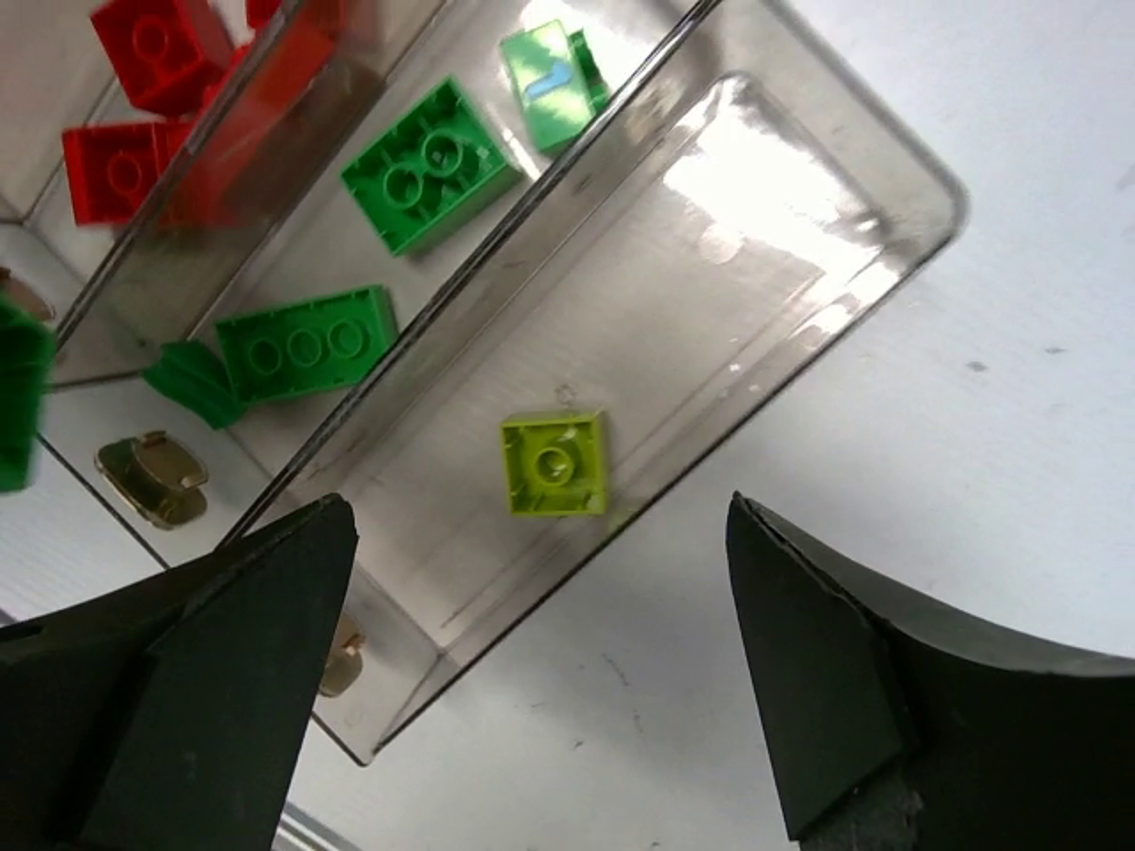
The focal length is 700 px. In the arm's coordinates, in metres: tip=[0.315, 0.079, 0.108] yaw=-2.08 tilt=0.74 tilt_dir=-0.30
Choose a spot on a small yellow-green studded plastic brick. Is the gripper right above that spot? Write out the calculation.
Small yellow-green studded plastic brick: at (554, 451)
Where the gripper would land: (593, 447)
Error right in the image: about -0.013 m
Error up in the image: about -0.003 m
Image right, in the arm's axes = (cos(yaw), sin(yaw)) = (cos(-2.08), sin(-2.08)) = (-0.487, -0.873)
Image up, in the arm's axes = (-sin(yaw), cos(yaw)) = (0.873, -0.487)
Move = error right * image right + error up * image up = -0.013 * (-0.487, -0.873) + (-0.003) * (0.873, -0.487) = (0.004, 0.013) m
Goal = tip + move = (0.315, 0.079) + (0.004, 0.013) = (0.319, 0.092) m
Distance to move = sqrt(0.004^2 + 0.013^2) = 0.014 m
Lined up (within 0.02 m)? 0.014 < 0.02, so yes
